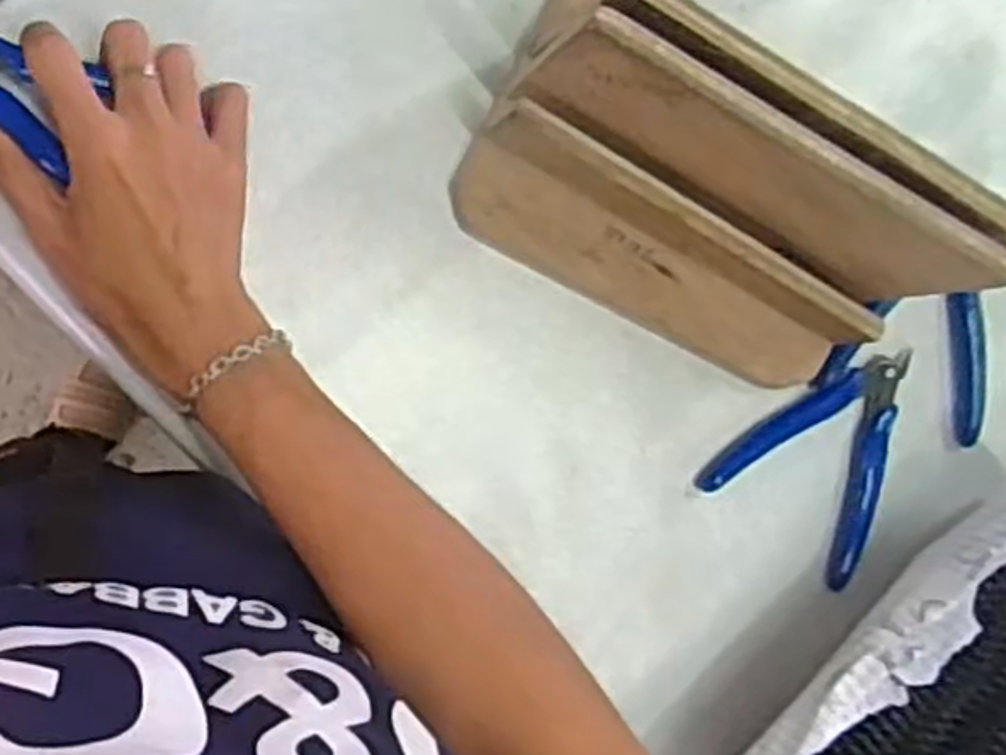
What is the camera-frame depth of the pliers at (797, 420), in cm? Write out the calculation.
Edges: (694, 486), (911, 350)
Real size parallel to the image plane: about 12.6 cm
Size in pixels = sqrt((911 - 694)^2 + (486 - 350)^2) = 256 px
Focal length: about 1100 px
Distance from the camera = focal length * real size / size in pixels = 1100 * 12.6 / 256 = 54.1 cm
